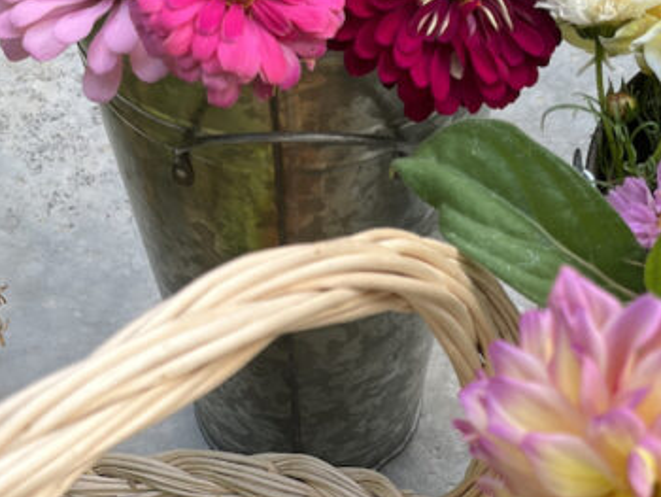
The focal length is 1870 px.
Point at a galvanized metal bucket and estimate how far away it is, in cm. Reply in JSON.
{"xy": [293, 174], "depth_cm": 75.3}
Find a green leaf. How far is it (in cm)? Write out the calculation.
Location: (520, 208)
Edges: (420, 150), (639, 280)
Size in the image = √((639 - 420)² + (280 - 150)²) = 255 px
Real size ≈ 8.8 cm
Depth = focal length × real size / size in the image = 1870 × 8.8 / 255 = 64.5 cm
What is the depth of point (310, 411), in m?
0.92
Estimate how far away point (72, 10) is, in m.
0.67
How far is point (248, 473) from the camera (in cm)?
83.4
